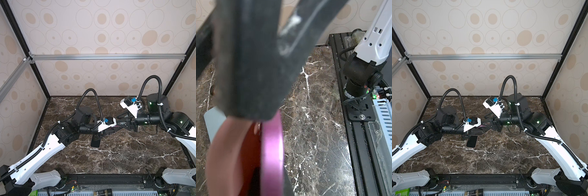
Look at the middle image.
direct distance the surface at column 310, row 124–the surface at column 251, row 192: 0.398 m.
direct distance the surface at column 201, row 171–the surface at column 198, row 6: 0.643 m.
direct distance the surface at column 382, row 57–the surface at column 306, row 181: 0.332 m.
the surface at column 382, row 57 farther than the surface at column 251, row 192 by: 0.292 m.
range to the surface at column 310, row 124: 0.460 m.
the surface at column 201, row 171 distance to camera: 0.392 m.
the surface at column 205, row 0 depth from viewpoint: 0.552 m.
